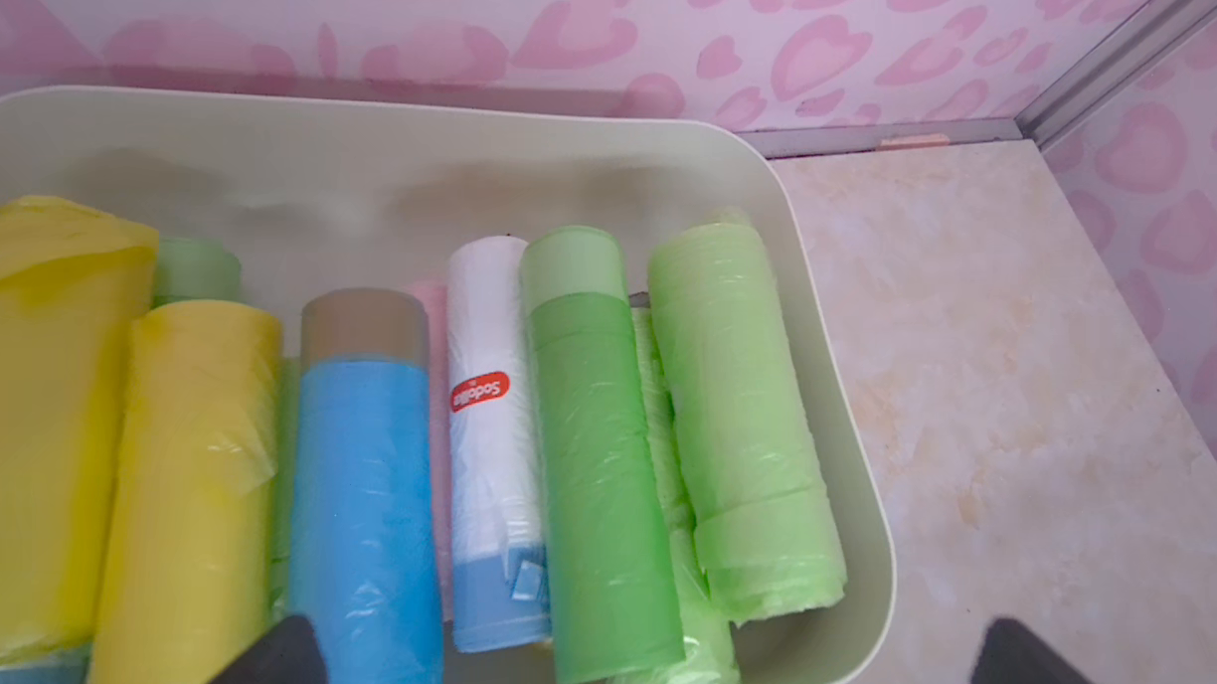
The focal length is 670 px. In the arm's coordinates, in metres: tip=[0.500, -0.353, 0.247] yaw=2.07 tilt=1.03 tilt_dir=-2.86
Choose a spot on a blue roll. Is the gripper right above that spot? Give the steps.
Blue roll: at (364, 557)
Where the gripper would land: (466, 675)
Error right in the picture: about -0.046 m
Error up in the picture: about 0.031 m
Picture right, in the arm's axes = (cos(yaw), sin(yaw)) = (cos(2.07), sin(2.07)) = (-0.479, 0.878)
Picture up, in the arm's axes = (-sin(yaw), cos(yaw)) = (-0.878, -0.479)
Move = error right * picture right + error up * picture up = -0.046 * (-0.479, 0.878) + 0.031 * (-0.878, -0.479) = (-0.005, -0.055) m
Goal = tip + move = (0.500, -0.353) + (-0.005, -0.055) = (0.495, -0.408) m
Length of the move = sqrt((-0.005)^2 + (-0.055)^2) = 0.055 m
Lined up (within 0.02 m)? 0.055 >= 0.02, so no
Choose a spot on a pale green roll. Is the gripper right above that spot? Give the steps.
Pale green roll: at (749, 425)
Where the gripper would land: (466, 675)
Error right in the picture: about 0.074 m
Error up in the picture: about 0.070 m
Picture right, in the arm's axes = (cos(yaw), sin(yaw)) = (cos(2.07), sin(2.07)) = (-0.479, 0.878)
Picture up, in the arm's axes = (-sin(yaw), cos(yaw)) = (-0.878, -0.479)
Move = error right * picture right + error up * picture up = 0.074 * (-0.479, 0.878) + 0.070 * (-0.878, -0.479) = (-0.097, 0.031) m
Goal = tip + move = (0.500, -0.353) + (-0.097, 0.031) = (0.403, -0.322) m
Length of the move = sqrt((-0.097)^2 + 0.031^2) = 0.102 m
Lined up (within 0.02 m)? 0.102 >= 0.02, so no
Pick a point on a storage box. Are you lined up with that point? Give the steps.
Storage box: at (335, 135)
Where the gripper would land: (466, 675)
Error right in the picture: about -0.092 m
Error up in the picture: about 0.201 m
Picture right, in the arm's axes = (cos(yaw), sin(yaw)) = (cos(2.07), sin(2.07)) = (-0.479, 0.878)
Picture up, in the arm's axes = (-sin(yaw), cos(yaw)) = (-0.878, -0.479)
Move = error right * picture right + error up * picture up = -0.092 * (-0.479, 0.878) + 0.201 * (-0.878, -0.479) = (-0.132, -0.177) m
Goal = tip + move = (0.500, -0.353) + (-0.132, -0.177) = (0.368, -0.530) m
Length of the move = sqrt((-0.132)^2 + (-0.177)^2) = 0.221 m
Lined up (within 0.02 m)? 0.221 >= 0.02, so no
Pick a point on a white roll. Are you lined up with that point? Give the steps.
White roll: at (492, 425)
Where the gripper would land: (466, 675)
Error right in the picture: about -0.010 m, ignoring height (the point only appears right of the landing spot because of the viewpoint)
Error up in the picture: about 0.076 m
Picture right, in the arm's axes = (cos(yaw), sin(yaw)) = (cos(2.07), sin(2.07)) = (-0.479, 0.878)
Picture up, in the arm's axes = (-sin(yaw), cos(yaw)) = (-0.878, -0.479)
Move = error right * picture right + error up * picture up = -0.010 * (-0.479, 0.878) + 0.076 * (-0.878, -0.479) = (-0.062, -0.045) m
Goal = tip + move = (0.500, -0.353) + (-0.062, -0.045) = (0.438, -0.398) m
Length of the move = sqrt((-0.062)^2 + (-0.045)^2) = 0.077 m
Lined up (within 0.02 m)? 0.077 >= 0.02, so no
